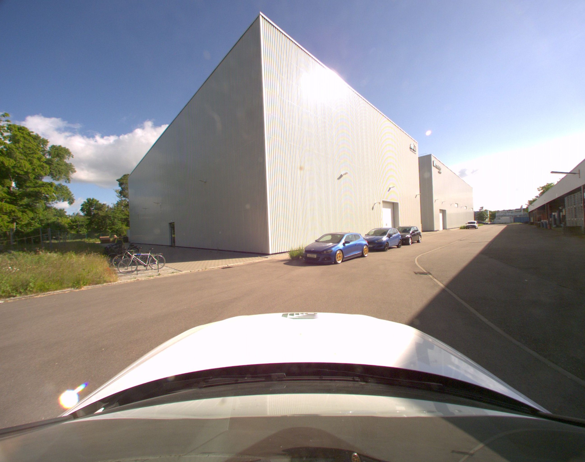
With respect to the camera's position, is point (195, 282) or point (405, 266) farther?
point (405, 266)

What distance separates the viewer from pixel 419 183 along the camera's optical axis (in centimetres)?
3450

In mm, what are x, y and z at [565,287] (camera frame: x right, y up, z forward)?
(5768, -1231, 4690)

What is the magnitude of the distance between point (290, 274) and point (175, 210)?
22424 millimetres

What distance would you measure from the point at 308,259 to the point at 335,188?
994cm

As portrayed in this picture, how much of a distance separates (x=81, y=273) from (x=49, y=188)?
38610 mm

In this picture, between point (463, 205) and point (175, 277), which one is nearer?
point (175, 277)

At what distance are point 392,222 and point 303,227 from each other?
17.4 meters

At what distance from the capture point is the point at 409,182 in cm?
3119

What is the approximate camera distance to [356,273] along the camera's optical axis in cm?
759

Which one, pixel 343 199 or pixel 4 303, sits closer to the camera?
pixel 4 303

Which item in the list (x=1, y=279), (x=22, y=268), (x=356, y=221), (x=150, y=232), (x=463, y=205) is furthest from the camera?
(x=463, y=205)

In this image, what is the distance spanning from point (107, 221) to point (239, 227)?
76.0 m

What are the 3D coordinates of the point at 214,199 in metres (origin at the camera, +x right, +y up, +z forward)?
(-6.72, 2.43, 17.97)

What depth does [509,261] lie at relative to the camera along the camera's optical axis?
8.01m

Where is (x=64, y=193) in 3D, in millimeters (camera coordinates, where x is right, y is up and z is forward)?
(-48921, 7562, 46201)

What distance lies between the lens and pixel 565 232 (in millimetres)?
17716

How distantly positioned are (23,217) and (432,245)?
5021 centimetres

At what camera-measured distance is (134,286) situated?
662 cm

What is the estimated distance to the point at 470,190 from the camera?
76.1 meters

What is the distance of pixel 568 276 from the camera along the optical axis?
5464mm

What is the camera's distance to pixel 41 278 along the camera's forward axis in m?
6.52

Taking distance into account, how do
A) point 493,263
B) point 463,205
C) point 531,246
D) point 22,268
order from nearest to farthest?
point 22,268, point 493,263, point 531,246, point 463,205
